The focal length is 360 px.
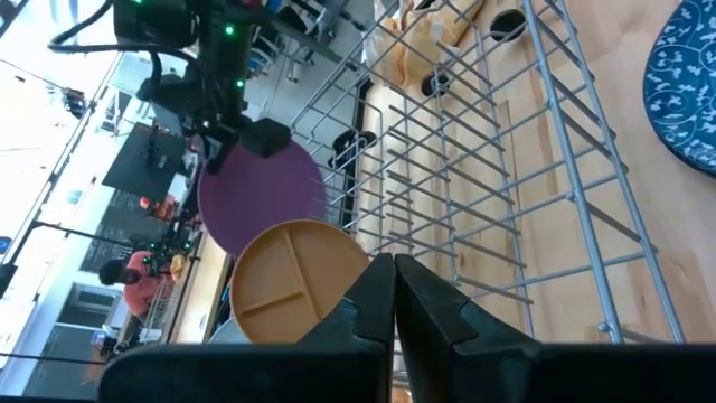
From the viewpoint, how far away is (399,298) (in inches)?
3.50

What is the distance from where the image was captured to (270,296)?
45.1 centimetres

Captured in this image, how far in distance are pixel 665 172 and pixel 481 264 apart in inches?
7.50

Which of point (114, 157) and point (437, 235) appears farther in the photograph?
point (114, 157)

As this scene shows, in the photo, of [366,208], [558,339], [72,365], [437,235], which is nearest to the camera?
[558,339]

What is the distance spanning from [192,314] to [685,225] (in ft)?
7.28

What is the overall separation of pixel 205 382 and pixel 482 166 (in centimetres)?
46.7

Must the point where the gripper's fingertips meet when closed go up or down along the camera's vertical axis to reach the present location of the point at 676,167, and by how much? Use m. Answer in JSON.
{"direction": "up", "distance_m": 0.049}

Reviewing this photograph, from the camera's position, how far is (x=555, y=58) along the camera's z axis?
16.56 inches

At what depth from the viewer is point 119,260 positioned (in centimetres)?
303.1

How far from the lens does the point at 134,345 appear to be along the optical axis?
2552 millimetres

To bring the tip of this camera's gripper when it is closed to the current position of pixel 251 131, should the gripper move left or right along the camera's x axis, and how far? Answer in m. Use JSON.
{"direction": "left", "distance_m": 0.139}

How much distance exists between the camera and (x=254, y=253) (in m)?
0.46

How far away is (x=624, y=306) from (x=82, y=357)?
3.48 m

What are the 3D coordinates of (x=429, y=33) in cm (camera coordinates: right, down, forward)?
(11.0, -27.9, 58.4)

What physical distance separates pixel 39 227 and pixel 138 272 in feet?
2.50

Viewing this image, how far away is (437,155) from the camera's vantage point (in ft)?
1.76

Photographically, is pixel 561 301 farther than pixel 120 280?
No

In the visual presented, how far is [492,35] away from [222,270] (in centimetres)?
169.7

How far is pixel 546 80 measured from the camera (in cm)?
21.6

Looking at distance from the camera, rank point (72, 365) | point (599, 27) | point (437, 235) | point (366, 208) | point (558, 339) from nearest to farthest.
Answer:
point (558, 339), point (599, 27), point (437, 235), point (366, 208), point (72, 365)

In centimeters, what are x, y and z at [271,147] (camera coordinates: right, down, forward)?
(-10.5, -6.8, 42.2)

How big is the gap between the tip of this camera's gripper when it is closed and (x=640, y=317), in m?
0.27

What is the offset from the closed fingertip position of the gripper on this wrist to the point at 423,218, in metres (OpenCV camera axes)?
(0.081, 0.000, 0.422)

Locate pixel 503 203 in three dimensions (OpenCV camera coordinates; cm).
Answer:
(16.5, -0.3, 41.8)

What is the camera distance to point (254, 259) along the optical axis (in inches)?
18.16

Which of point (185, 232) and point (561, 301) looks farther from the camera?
point (185, 232)
